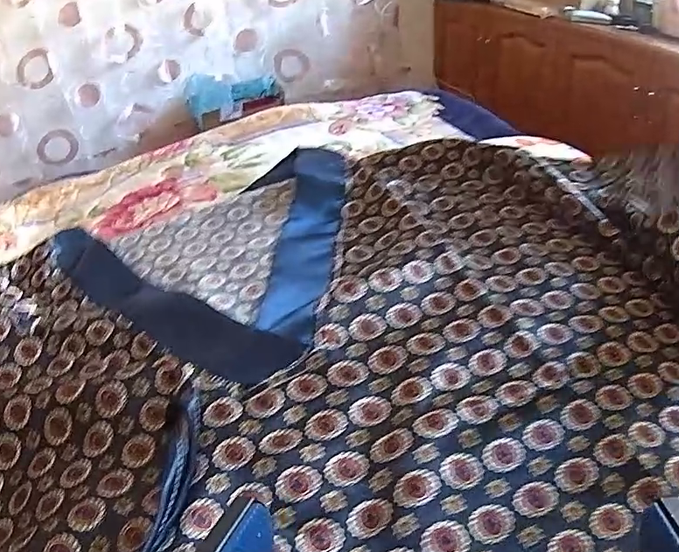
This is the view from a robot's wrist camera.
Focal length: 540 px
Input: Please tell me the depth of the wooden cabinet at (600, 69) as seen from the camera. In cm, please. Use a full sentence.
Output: The scene depth at the wooden cabinet at (600, 69) is 141.5 cm.
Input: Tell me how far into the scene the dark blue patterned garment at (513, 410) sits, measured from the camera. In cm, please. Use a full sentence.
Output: The dark blue patterned garment at (513, 410) sits 21.0 cm from the camera.
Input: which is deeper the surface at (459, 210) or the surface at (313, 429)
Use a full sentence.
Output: Looking at the surface at (459, 210) and the surface at (313, 429), the one further back is the surface at (459, 210).
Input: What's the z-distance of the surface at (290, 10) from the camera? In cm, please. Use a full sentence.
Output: From the lens, the surface at (290, 10) is about 186.5 cm away.
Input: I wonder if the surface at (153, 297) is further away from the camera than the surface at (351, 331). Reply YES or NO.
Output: YES
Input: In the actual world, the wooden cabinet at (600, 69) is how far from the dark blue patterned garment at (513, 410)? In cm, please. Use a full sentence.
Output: The estimated distance from the dark blue patterned garment at (513, 410) to the wooden cabinet at (600, 69) is 155.4 cm.
